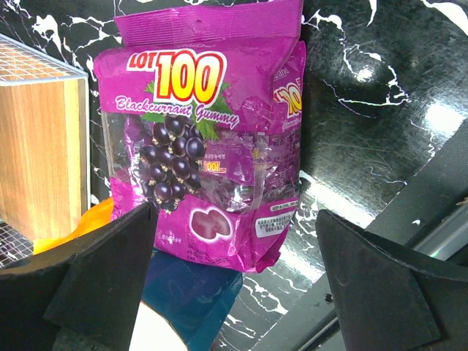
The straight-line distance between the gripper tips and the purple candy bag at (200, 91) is 7 cm.
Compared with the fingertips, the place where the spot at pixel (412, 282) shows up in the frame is lower.
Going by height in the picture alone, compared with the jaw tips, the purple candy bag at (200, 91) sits higher.
